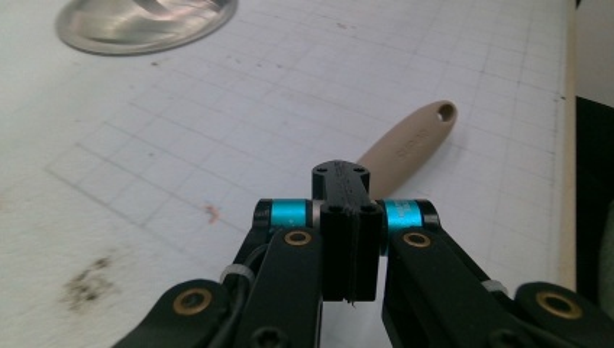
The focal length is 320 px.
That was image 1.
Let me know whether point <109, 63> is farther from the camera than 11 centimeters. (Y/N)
Y
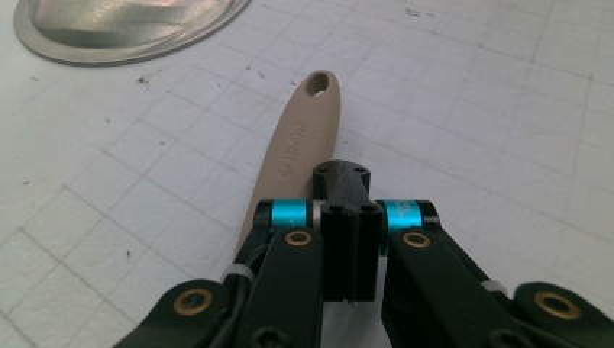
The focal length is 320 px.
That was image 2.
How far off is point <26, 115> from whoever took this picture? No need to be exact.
15 centimeters
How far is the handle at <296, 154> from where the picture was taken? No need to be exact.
10 centimeters
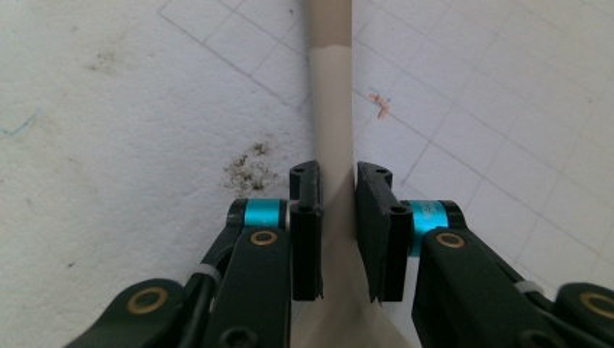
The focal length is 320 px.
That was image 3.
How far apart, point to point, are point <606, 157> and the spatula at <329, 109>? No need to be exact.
11 centimeters
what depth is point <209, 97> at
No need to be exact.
12 centimeters
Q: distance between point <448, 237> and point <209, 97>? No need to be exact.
10 centimeters
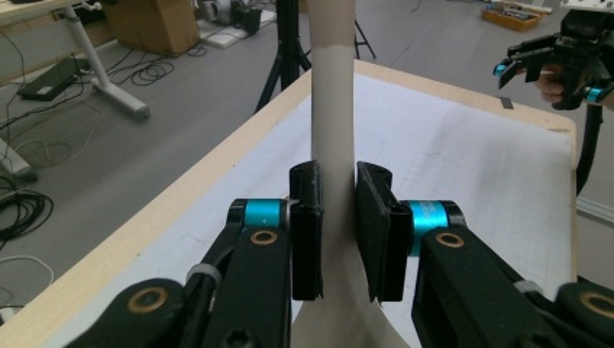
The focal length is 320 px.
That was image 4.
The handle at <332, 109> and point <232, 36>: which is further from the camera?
point <232, 36>
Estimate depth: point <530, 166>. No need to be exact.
54 centimeters
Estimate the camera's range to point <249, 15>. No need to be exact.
218 centimeters
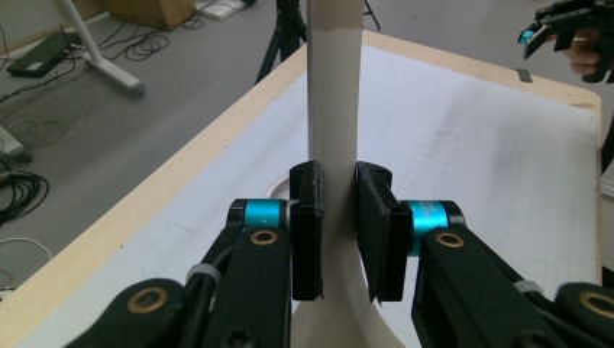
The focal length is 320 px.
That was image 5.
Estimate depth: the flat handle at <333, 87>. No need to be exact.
9 centimeters
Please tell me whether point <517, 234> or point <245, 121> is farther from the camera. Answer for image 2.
point <245, 121>
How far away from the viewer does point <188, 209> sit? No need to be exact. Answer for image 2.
12 centimeters
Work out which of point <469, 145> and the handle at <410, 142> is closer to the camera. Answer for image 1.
the handle at <410, 142>
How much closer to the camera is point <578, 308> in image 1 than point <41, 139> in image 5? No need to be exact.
137 centimeters
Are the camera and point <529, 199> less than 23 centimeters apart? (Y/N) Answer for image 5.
N
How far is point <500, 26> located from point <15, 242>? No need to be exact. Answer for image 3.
20 centimeters
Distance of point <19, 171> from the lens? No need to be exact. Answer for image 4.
133 centimeters
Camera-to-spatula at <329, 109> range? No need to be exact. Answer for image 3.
10 centimeters
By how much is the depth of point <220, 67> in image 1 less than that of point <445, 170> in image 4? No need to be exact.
31 centimeters
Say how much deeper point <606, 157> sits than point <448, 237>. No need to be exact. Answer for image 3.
5 centimeters
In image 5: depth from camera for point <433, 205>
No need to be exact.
8 centimeters
